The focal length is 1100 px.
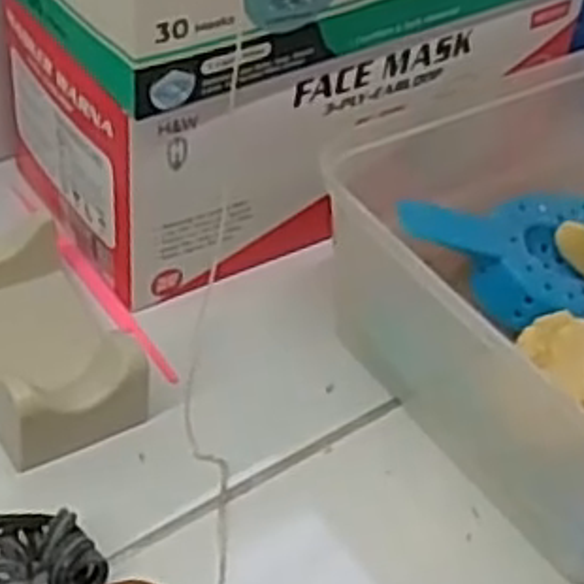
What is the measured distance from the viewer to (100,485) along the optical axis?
339 mm

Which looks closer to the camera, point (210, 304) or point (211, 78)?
point (211, 78)

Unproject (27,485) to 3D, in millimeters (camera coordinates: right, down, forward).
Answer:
(-83, 61, 338)

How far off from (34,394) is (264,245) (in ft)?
0.376

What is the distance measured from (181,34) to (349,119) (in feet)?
0.286

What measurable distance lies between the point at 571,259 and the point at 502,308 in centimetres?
3.6

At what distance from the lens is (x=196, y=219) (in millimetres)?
382

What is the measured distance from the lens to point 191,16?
31.8 cm

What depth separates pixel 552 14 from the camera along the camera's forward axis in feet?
1.403

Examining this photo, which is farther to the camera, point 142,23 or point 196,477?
point 196,477

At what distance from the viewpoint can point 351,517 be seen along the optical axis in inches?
13.43

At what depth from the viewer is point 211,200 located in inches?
14.99

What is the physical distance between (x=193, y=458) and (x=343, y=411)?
5.5 centimetres

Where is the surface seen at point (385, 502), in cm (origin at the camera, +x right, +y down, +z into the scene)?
(2.9, 6.6, 34.6)

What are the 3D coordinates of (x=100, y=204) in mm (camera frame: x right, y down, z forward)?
(-67, -30, 379)

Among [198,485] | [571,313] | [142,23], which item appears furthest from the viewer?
[571,313]

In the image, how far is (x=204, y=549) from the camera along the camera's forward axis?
32.7 cm

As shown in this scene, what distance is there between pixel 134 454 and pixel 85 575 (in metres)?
0.051

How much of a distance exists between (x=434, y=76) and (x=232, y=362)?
12.7 cm

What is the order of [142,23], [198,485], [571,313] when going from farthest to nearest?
[571,313] > [198,485] > [142,23]

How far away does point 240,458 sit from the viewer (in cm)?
35.3

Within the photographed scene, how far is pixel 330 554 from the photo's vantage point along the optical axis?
0.333 m
